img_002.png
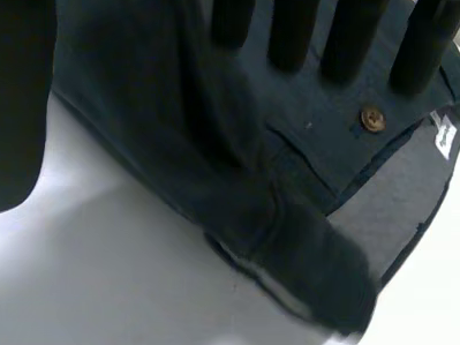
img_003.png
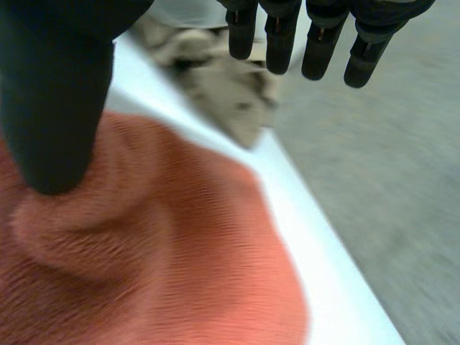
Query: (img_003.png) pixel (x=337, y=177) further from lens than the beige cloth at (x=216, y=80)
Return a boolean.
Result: True
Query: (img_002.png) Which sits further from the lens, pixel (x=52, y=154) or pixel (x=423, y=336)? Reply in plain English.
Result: Comparing how far pixel (x=423, y=336) and pixel (x=52, y=154) are from the camera, the farther is pixel (x=423, y=336).
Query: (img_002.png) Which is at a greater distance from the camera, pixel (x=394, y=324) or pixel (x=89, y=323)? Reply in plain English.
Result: Seen from the camera, of pixel (x=394, y=324) and pixel (x=89, y=323) the further one is pixel (x=394, y=324).
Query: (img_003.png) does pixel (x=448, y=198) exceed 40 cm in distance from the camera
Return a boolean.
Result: True
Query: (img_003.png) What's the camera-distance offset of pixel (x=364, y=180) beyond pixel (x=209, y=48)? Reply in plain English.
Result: With pixel (x=209, y=48) set to zero depth, pixel (x=364, y=180) sits at 26.6 cm.
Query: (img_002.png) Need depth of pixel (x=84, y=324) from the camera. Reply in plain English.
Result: Relative to the camera, pixel (x=84, y=324) sits at a depth of 14.7 cm.
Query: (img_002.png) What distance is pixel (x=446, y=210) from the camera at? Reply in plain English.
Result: The range from the camera to pixel (x=446, y=210) is 30.6 cm.
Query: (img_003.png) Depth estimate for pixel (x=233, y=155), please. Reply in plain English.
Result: The range from the camera to pixel (x=233, y=155) is 50.1 cm.
